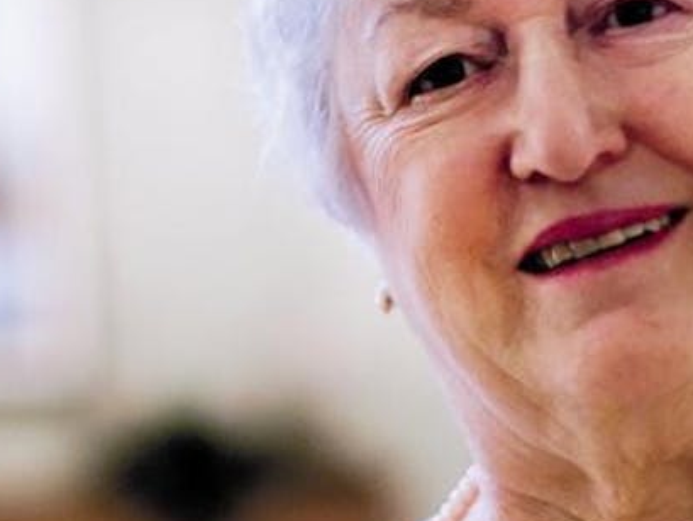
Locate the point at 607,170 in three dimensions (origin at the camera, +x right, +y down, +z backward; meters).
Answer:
(0.13, -0.04, -1.03)

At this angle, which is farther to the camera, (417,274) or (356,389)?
(356,389)

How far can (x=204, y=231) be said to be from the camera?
3.97m

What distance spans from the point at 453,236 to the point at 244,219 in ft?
9.57

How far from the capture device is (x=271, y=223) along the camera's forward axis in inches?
157

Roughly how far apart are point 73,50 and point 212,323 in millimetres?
578

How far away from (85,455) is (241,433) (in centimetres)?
30

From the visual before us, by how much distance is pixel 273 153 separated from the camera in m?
1.28

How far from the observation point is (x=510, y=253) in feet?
3.48

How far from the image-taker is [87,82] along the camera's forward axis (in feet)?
12.9

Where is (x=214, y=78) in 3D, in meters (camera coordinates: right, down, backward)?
(-0.25, -0.35, -3.98)

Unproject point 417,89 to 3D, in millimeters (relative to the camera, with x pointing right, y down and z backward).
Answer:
(37, -90, -1107)

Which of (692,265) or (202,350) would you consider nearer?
(692,265)

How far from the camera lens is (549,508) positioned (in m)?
1.13

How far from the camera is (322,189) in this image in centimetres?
123

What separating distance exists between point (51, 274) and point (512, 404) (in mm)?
2859

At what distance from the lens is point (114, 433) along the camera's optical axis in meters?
3.89

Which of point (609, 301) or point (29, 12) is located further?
point (29, 12)

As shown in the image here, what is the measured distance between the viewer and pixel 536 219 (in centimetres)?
104

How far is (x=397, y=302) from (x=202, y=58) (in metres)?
2.84

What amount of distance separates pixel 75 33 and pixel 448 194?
2.92m
